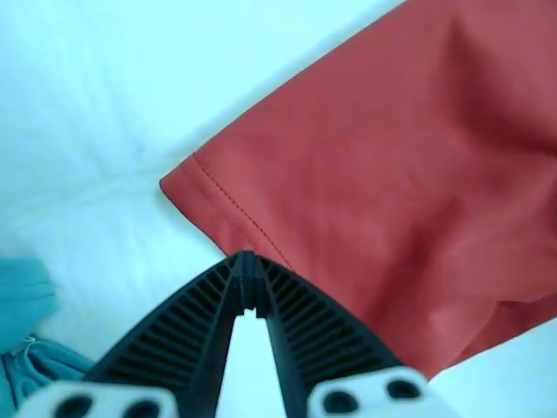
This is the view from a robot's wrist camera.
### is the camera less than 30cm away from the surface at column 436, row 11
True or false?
true

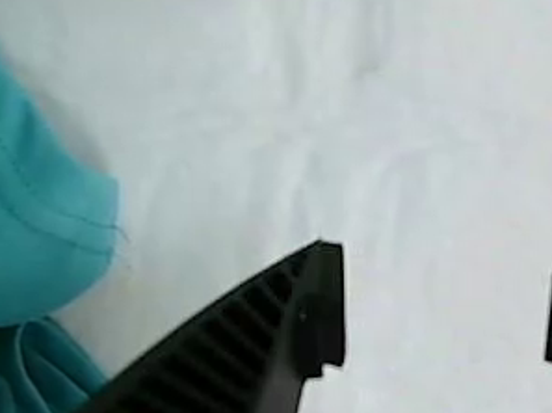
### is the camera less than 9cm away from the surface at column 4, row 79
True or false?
false

